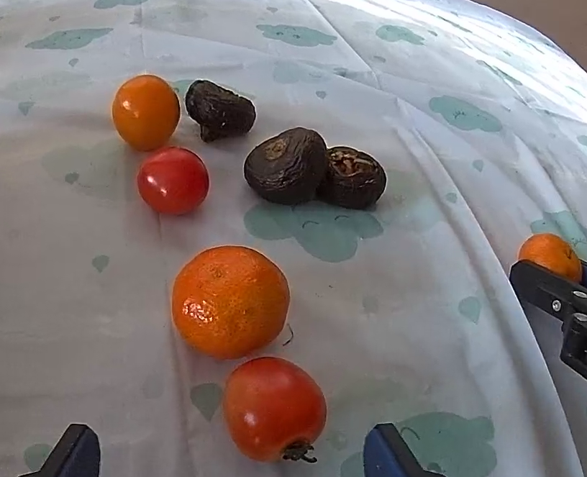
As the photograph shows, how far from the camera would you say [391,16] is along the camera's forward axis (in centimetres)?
44.7

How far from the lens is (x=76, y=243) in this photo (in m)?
0.18

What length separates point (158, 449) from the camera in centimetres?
12.9

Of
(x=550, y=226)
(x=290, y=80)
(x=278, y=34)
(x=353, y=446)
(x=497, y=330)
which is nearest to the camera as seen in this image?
(x=353, y=446)

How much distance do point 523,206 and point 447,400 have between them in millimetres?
156

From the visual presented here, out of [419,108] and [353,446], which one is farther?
[419,108]

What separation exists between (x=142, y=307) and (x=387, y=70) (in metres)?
0.28

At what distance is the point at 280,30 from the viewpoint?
0.35 meters

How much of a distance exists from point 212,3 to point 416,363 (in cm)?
36.8

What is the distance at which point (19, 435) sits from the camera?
12.0 centimetres

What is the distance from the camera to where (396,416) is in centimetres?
15.5

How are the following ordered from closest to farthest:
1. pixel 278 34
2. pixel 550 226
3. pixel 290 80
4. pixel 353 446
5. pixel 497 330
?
pixel 353 446, pixel 497 330, pixel 550 226, pixel 290 80, pixel 278 34

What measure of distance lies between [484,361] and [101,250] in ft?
0.57

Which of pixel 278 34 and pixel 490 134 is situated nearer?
pixel 490 134

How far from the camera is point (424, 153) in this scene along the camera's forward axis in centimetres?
26.9

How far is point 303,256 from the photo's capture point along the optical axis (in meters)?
0.20

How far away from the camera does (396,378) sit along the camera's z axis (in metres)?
0.17

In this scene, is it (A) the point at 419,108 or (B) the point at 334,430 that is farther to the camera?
(A) the point at 419,108

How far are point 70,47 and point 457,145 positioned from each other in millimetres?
292

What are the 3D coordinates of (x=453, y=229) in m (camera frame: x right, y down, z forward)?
(0.086, -0.007, 0.228)

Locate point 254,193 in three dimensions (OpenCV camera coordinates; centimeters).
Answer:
(-1.9, -2.2, 21.5)

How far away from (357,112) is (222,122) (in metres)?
0.10

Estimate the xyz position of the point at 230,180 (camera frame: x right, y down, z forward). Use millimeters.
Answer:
(-31, -29, 218)
